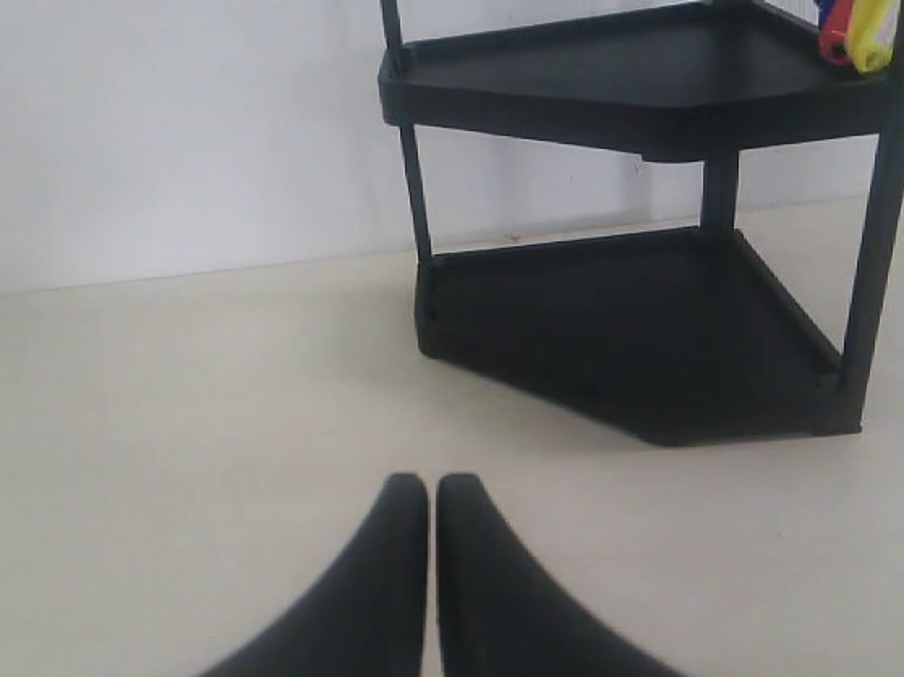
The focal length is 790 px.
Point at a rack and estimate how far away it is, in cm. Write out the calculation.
Location: (635, 323)
Edges: (413, 223), (896, 223)
Size in pixels = 896 - 413 = 483 px
Real size ≈ 29.3 cm
Depth = focal length × real size / size in pixels = 790 × 29.3 / 483 = 47.9 cm
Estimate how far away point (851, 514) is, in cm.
37.4
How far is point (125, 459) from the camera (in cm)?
49.2
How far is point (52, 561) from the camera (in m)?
0.423
